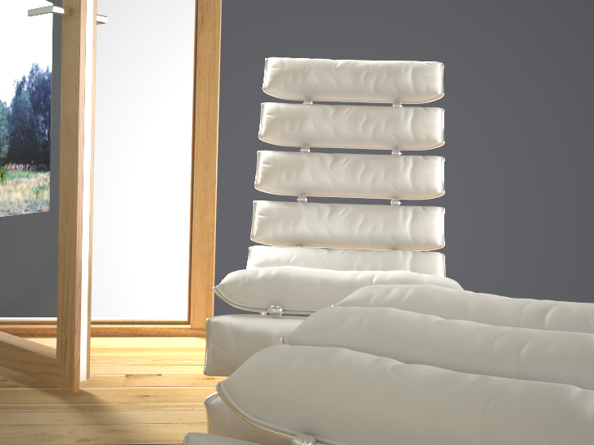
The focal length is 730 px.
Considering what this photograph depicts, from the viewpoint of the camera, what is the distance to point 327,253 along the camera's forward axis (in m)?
2.06

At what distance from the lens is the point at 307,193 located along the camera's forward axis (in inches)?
86.4

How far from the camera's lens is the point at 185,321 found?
2682 millimetres

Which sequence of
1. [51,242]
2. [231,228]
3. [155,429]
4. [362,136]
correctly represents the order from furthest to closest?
[231,228]
[362,136]
[51,242]
[155,429]

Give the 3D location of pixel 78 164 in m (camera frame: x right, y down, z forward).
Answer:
(-0.56, -0.15, 1.90)

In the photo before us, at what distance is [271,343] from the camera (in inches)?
59.2

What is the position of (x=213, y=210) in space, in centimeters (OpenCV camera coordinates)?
(-30, -4, 261)

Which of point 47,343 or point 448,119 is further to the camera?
point 448,119

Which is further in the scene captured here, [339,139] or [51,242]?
[339,139]

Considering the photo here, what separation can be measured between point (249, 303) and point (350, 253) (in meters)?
0.52

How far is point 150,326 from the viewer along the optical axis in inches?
104

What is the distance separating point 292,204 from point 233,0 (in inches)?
35.0

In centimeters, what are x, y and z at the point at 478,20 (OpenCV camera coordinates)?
(68, -75, 265)

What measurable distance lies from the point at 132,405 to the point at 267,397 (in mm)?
1087

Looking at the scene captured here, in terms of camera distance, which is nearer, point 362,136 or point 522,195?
point 362,136

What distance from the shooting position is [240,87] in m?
2.60

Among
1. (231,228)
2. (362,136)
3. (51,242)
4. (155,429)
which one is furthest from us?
(231,228)

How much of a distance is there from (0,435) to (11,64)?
1035 mm

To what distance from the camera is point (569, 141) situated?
2723 mm

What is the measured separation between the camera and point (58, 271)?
1.97 metres

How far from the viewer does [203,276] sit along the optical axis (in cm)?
263

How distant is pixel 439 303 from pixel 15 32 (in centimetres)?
155

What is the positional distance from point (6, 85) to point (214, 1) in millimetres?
788
